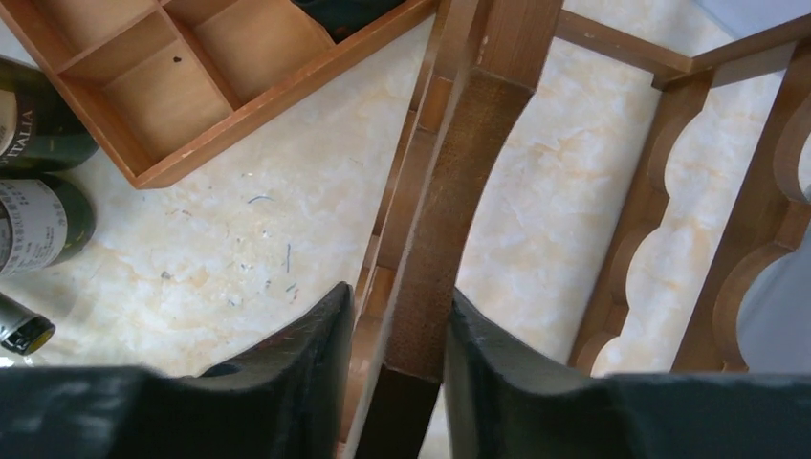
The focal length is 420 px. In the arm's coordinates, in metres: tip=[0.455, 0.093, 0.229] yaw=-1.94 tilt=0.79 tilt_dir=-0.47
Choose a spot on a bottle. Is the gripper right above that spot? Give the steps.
Bottle: at (46, 209)
Spot straight below the gripper: (394, 289)
Offset right in the picture ≈ -0.224 m
Offset up in the picture ≈ 0.024 m
Picture right, in the arm's axes = (cos(yaw), sin(yaw)) = (cos(-1.94), sin(-1.94)) = (-0.361, -0.933)
Picture up, in the arm's axes = (-sin(yaw), cos(yaw)) = (0.933, -0.361)
Move = offset right × picture right + offset up × picture up = -0.224 × (-0.361, -0.933) + 0.024 × (0.933, -0.361) = (0.103, 0.200) m
Target = tip + move = (0.455, 0.093) + (0.103, 0.200) = (0.558, 0.293) m
Length of the move = √(0.103² + 0.200²) = 0.225 m
Lined up (within 0.02 m)? 0.225 ≥ 0.02, so no
